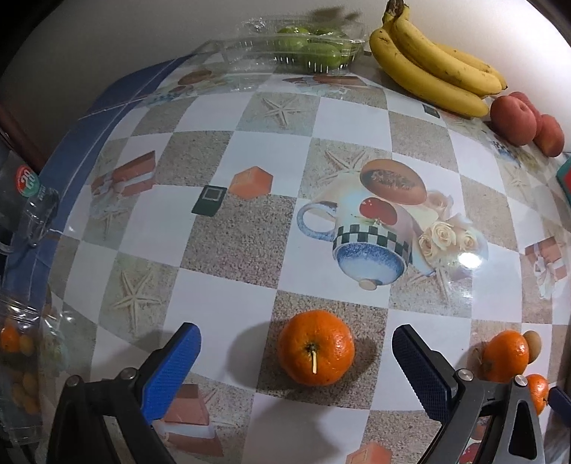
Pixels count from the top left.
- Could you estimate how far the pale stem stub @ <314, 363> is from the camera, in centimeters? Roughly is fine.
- 9 centimeters.
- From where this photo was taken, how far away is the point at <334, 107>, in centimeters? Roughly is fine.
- 19 centimeters.
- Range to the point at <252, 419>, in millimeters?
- 97 millimeters.
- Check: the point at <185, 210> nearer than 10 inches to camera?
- Yes.
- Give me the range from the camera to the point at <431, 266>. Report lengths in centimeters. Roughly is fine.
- 13 centimeters.
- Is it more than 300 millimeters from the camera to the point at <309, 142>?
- No.
